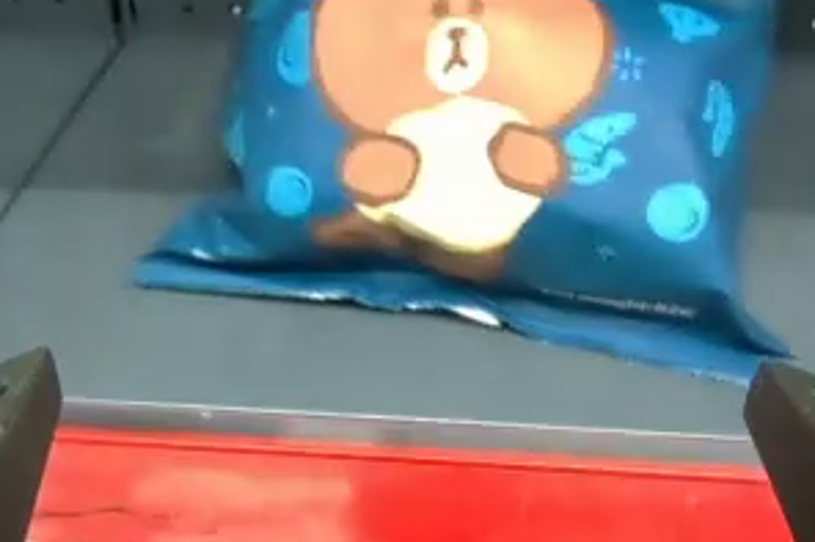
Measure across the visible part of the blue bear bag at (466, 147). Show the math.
Physical size ≈ 17.2 cm
Opposite edges: (227, 147), (744, 147)
Apparent size = 744 - 227 = 517 px
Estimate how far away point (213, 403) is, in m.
0.274
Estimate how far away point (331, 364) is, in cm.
28.6
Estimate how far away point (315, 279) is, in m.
0.306
